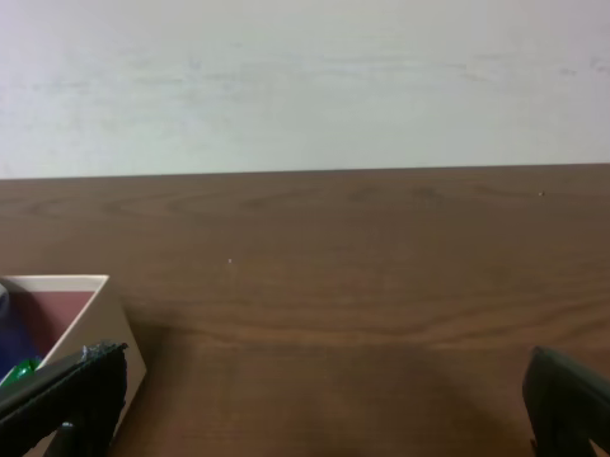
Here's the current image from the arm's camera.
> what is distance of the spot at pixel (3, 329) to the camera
0.260 metres
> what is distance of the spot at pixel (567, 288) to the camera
0.354 metres
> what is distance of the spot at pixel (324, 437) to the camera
0.256 metres
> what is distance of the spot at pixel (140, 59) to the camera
0.560 metres
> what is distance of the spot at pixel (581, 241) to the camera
0.412 metres
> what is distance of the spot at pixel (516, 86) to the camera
0.528 metres
